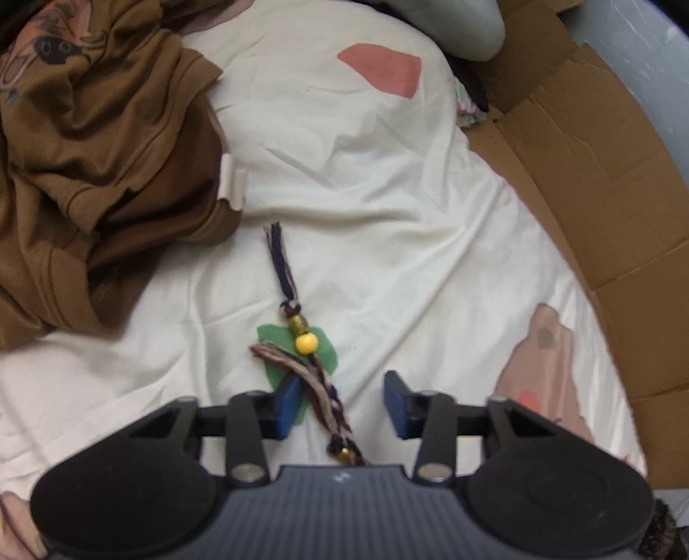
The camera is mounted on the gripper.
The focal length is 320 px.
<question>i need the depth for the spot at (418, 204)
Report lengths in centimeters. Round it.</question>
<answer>22cm</answer>
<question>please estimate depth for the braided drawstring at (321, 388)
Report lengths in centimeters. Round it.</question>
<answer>15cm</answer>
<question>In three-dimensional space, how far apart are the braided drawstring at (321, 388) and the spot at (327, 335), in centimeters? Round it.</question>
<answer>3cm</answer>
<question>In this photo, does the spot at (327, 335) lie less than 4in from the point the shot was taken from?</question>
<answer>No</answer>
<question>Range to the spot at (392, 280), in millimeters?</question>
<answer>198mm</answer>
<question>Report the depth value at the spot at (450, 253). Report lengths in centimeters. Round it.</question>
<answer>22cm</answer>
